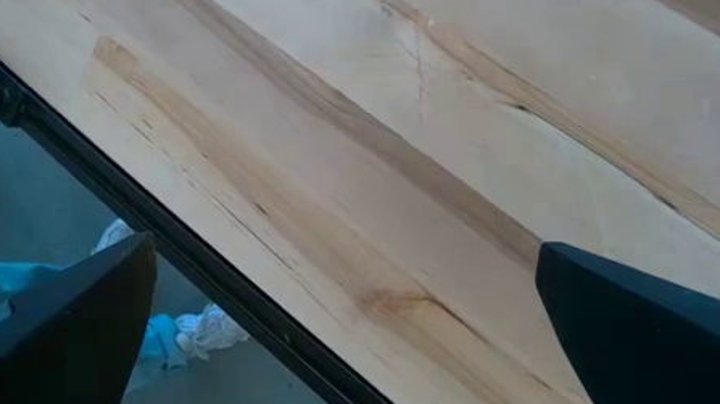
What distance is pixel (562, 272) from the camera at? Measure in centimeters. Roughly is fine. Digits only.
10
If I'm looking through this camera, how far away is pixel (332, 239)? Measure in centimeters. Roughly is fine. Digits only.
23
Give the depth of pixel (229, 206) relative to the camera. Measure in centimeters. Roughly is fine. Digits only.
24
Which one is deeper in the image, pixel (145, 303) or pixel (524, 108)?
pixel (524, 108)
